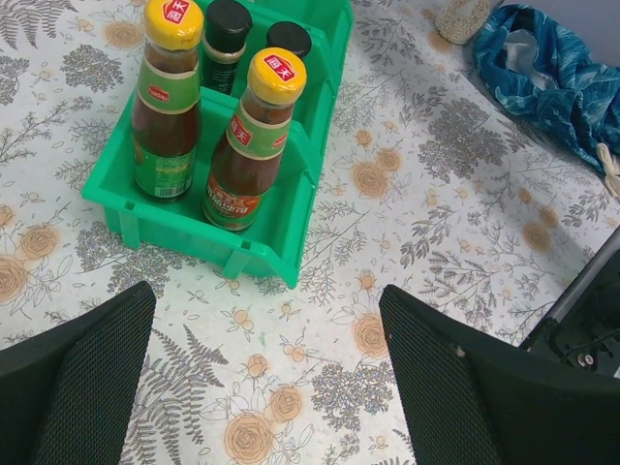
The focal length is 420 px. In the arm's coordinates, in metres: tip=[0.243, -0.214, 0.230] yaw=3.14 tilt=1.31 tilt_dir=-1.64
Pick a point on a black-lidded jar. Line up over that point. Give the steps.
Black-lidded jar: at (228, 24)
Where the gripper would land: (203, 366)
Error right in the picture ≈ -0.010 m (measured in the arm's xy plane; from this camera angle, the point appears right of the landing spot)
Error up in the picture ≈ 0.266 m
Picture right, in the arm's axes = (cos(yaw), sin(yaw)) = (cos(3.14), sin(3.14)) = (-1.000, 0.002)
Picture up, in the arm's axes = (-sin(yaw), cos(yaw)) = (-0.002, -1.000)
Move = error right * picture right + error up * picture up = -0.010 * (-1.000, 0.002) + 0.266 * (-0.002, -1.000) = (0.009, -0.266) m
Target = tip + move = (0.243, -0.214) + (0.009, -0.266) = (0.252, -0.480) m
Distance to move = sqrt(0.009^2 + (-0.266)^2) = 0.266 m
Already lined up (within 0.02 m)? 0.266 >= 0.02, so no
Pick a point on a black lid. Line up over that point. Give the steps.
Black lid: at (288, 36)
Where the gripper would land: (203, 366)
Error right in the picture ≈ 0.044 m
Error up in the picture ≈ 0.268 m
Picture right, in the arm's axes = (cos(yaw), sin(yaw)) = (cos(3.14), sin(3.14)) = (-1.000, 0.002)
Picture up, in the arm's axes = (-sin(yaw), cos(yaw)) = (-0.002, -1.000)
Move = error right * picture right + error up * picture up = 0.044 * (-1.000, 0.002) + 0.268 * (-0.002, -1.000) = (-0.045, -0.268) m
Target = tip + move = (0.243, -0.214) + (-0.045, -0.268) = (0.198, -0.482) m
Distance to move = sqrt((-0.045)^2 + (-0.268)^2) = 0.272 m
Already lined up (within 0.02 m)? 0.272 >= 0.02, so no
